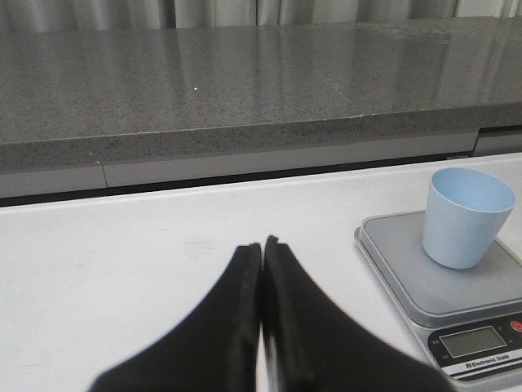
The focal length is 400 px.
Would swinging the camera left bring the cup closer to the middle of the image?
no

If the gripper is at the image centre, which way, right or left, must it move in the image to get away from the cup?
left

Sliding the camera sideways to get the scale near 462,314 out of the shot quickest, which way should it move, right or left?
left

